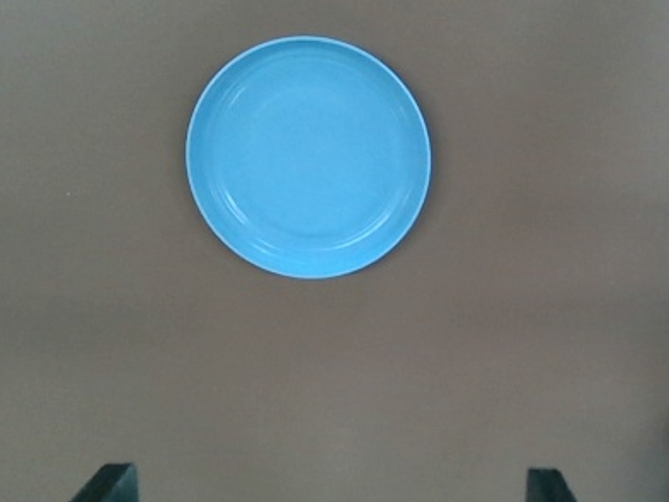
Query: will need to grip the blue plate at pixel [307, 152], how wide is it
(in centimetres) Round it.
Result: 20
